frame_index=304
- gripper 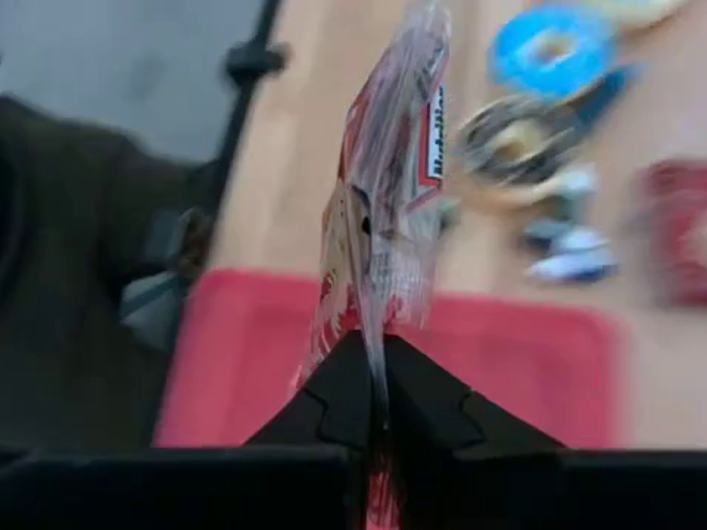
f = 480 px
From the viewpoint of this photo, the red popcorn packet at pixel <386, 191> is 0.10 m away.
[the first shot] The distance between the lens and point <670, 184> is 0.33 m.
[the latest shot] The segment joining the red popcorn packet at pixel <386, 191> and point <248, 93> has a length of 0.36 m.
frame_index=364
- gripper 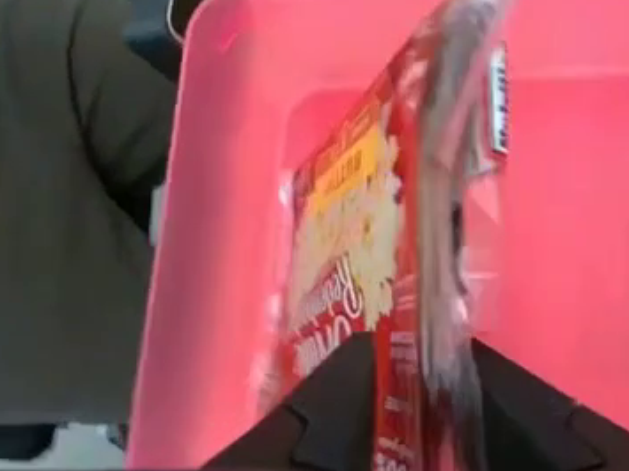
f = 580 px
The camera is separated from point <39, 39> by 0.59 m.
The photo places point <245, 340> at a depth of 0.24 m.
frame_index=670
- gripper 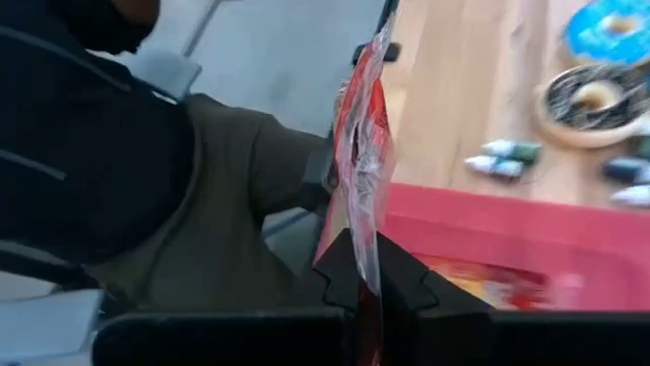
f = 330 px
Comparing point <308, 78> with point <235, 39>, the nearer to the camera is point <308, 78>.
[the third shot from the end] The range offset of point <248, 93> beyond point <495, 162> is 0.08 m.
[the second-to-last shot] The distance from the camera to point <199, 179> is 0.22 m.
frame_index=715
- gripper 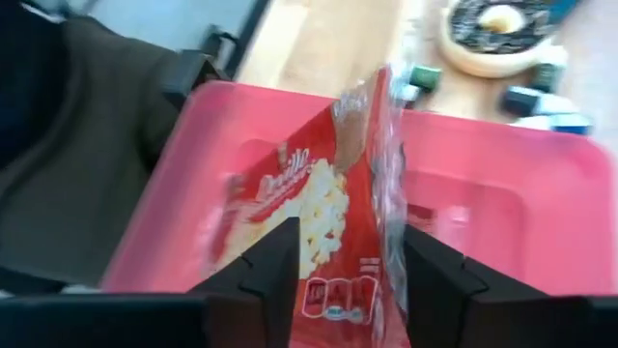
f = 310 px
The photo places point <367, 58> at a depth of 0.29 m.
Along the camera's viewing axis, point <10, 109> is 0.47 m out.
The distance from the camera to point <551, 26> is 0.24 m.
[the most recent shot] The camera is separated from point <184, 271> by 0.24 m.
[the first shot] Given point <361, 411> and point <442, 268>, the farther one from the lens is point <442, 268>.
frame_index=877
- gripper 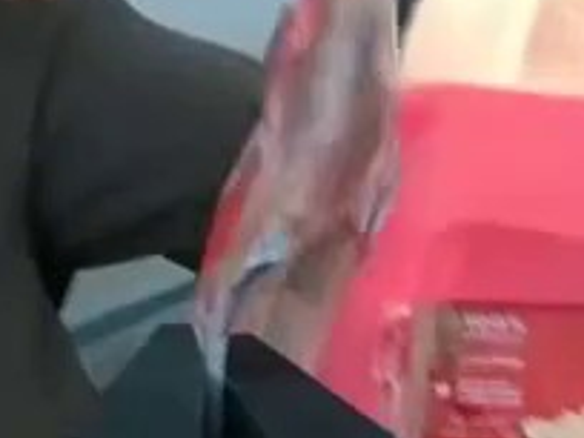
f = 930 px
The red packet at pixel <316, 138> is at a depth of 0.11 m.
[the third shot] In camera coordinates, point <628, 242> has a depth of 0.25 m.
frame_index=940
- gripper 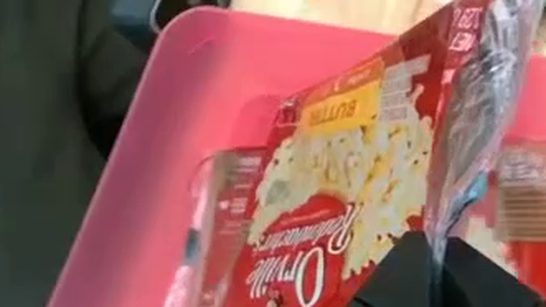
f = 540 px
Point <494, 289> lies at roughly 0.07 m from the camera.
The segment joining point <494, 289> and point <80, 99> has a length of 0.64 m.
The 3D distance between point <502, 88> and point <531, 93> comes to 0.12 m.
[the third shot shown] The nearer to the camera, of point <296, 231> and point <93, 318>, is point <93, 318>.
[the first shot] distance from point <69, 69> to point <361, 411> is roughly 1.82 m
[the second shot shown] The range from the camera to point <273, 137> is 0.26 m.
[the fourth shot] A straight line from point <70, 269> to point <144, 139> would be 0.25 m long.
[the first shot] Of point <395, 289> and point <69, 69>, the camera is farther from point <69, 69>.
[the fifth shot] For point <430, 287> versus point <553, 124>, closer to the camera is point <553, 124>.
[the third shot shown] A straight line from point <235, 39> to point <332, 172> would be 1.90 m long.
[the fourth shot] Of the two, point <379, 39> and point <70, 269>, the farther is point <70, 269>.
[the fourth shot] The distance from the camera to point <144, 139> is 0.59 m.
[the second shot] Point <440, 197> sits 0.09 m from the camera.
